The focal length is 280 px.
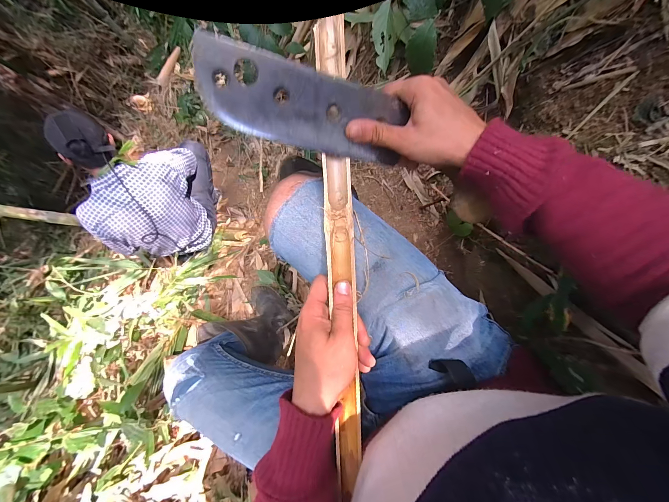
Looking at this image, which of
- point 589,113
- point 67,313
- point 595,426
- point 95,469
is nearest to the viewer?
point 595,426

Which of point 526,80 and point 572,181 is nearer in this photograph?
point 572,181

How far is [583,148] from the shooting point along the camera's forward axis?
1.251ft

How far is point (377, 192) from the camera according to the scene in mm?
756

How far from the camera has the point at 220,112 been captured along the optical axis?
0.849ft

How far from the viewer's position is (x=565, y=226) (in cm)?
24.8

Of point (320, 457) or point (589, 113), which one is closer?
point (320, 457)

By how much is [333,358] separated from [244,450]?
0.261 meters

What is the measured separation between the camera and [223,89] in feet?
0.827

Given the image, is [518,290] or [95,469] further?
[95,469]

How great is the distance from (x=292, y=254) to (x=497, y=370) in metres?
0.288

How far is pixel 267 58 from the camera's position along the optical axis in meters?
0.250

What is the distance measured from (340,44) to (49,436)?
1.020m

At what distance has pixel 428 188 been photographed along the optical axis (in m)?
0.679

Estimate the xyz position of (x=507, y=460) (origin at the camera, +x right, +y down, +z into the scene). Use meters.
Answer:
(0.106, 0.128, 0.174)

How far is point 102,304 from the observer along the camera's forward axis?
1528 mm

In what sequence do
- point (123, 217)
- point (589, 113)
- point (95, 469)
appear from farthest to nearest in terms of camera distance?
point (123, 217), point (95, 469), point (589, 113)

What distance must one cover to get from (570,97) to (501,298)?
0.319 metres

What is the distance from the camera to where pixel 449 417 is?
0.248 metres

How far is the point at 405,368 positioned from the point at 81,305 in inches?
71.27

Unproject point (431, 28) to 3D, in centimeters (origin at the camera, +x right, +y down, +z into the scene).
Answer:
(17.8, -40.5, 51.9)

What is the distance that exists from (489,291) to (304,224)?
379 millimetres

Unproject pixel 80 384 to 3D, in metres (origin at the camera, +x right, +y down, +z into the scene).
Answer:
(-1.128, 0.595, 1.267)
